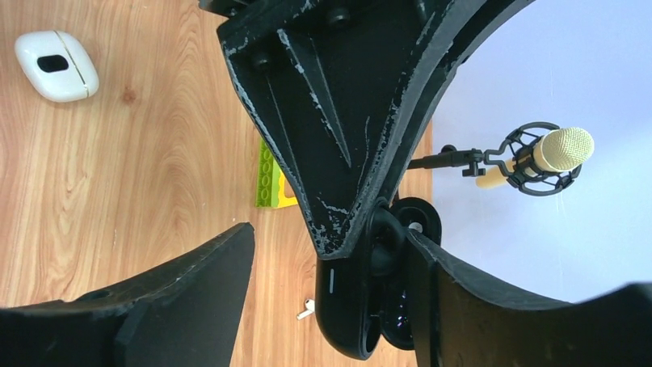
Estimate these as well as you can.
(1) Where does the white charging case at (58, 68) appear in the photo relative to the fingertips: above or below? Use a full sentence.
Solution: In the photo, the white charging case at (58, 68) is above the fingertips.
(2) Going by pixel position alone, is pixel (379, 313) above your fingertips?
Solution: No.
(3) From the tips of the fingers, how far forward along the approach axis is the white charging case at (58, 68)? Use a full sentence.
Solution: The along-axis distance from the fingertips to the white charging case at (58, 68) works out to 16.4 cm.
